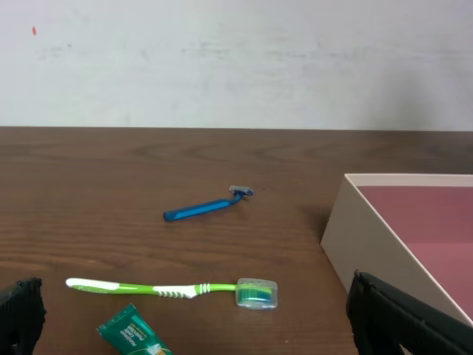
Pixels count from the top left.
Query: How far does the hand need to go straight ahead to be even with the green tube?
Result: 0.10 meters.
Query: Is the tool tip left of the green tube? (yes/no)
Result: No.
